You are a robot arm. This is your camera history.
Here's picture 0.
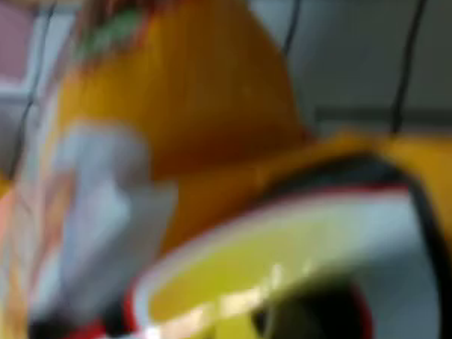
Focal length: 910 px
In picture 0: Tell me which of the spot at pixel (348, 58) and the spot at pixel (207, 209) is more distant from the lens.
spot at pixel (348, 58)
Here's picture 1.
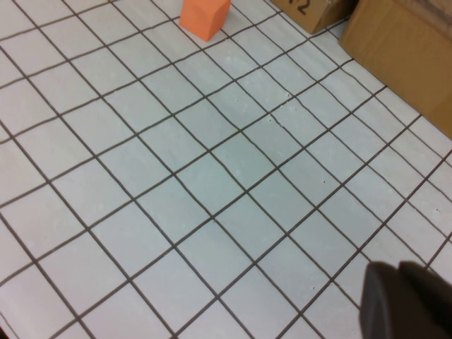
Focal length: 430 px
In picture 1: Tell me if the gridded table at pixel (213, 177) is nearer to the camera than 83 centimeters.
yes
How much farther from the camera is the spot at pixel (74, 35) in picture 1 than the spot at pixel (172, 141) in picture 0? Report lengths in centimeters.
25.5
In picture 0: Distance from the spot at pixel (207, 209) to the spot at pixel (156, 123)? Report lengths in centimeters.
2.0
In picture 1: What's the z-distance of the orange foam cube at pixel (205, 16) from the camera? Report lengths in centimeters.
41.2
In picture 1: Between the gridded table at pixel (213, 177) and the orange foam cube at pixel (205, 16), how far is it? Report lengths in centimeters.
16.7
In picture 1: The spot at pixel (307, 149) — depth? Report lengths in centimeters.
39.1
